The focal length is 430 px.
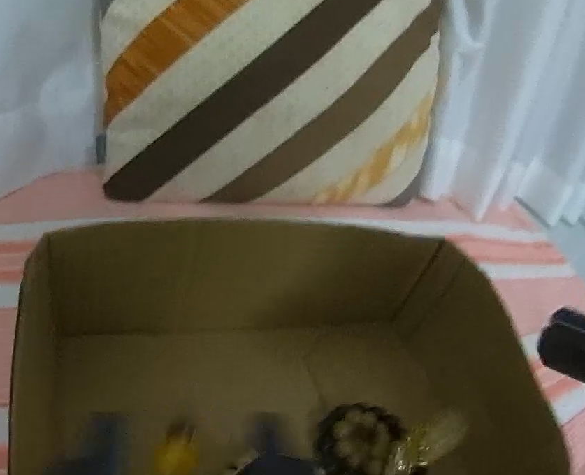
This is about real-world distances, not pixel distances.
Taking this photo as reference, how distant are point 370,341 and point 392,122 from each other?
24.2cm

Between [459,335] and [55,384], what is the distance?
280 mm

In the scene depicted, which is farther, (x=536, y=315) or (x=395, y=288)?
(x=536, y=315)

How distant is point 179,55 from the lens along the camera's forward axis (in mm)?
336

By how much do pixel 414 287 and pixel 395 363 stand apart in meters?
0.063

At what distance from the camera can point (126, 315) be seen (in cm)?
25.0

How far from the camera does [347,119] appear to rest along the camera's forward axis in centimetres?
42.4

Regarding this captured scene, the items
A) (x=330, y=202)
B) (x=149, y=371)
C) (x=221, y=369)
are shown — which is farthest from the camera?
(x=330, y=202)

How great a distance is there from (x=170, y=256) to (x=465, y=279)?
0.212m

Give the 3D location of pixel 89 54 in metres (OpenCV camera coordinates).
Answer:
(-0.180, -0.186, 0.357)

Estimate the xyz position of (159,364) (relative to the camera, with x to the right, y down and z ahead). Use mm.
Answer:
(-84, 81, 257)

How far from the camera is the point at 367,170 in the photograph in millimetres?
470

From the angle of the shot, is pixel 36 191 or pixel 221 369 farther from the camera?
pixel 36 191

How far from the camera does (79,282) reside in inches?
8.61

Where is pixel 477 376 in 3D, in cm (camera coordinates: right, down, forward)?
(13.9, 9.2, 28.2)

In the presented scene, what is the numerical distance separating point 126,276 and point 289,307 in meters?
0.119

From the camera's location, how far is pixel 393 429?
0.253 m

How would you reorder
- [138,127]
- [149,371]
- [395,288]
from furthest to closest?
[138,127], [395,288], [149,371]

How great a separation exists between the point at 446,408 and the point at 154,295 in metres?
0.231

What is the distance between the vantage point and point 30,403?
14.6cm

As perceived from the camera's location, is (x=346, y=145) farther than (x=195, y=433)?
Yes

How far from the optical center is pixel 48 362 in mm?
195

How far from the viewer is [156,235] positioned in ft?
0.725
